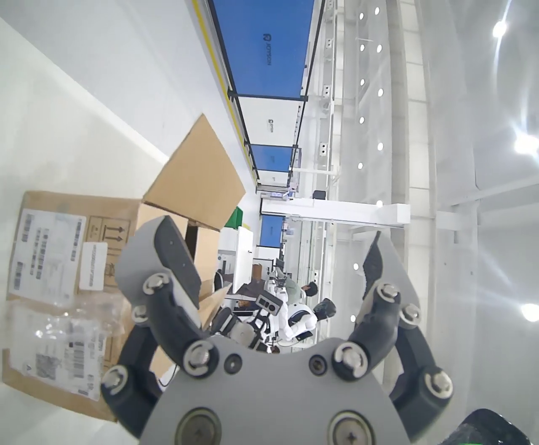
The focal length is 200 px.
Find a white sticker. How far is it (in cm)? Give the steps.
Location: (94, 252)
Edges: (91, 290), (94, 242)
Apparent size = √((94 - 91)² + (290 - 242)²) = 48 px
Real size ≈ 4.7 cm
Distance = focal length · real size / apparent size = 200 · 4.7 / 48 = 19.6 cm
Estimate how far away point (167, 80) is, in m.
1.47
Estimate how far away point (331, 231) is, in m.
7.04
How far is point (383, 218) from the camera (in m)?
5.34
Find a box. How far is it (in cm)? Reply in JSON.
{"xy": [199, 189], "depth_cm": 31.7}
